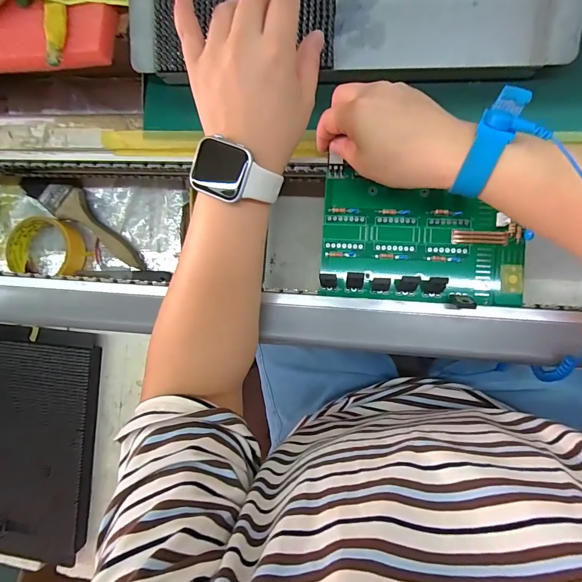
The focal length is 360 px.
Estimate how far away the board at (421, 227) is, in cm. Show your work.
Edge pixels: (323, 228), (525, 247)
Physical span parallel to the image plane: about 18.2 cm
Apparent span = sqrt((525 - 323)^2 + (247 - 228)^2) = 203 px
Depth = focal length * physical span / apparent span = 360 * 18.2 / 203 = 32.3 cm
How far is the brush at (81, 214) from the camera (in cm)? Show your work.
Edge pixels: (30, 178), (144, 270)
Physical span parallel to the image plane: about 18.8 cm
Apparent span = sqrt((144 - 30)^2 + (270 - 178)^2) = 146 px
Depth = focal length * physical span / apparent span = 360 * 18.8 / 146 = 46.4 cm
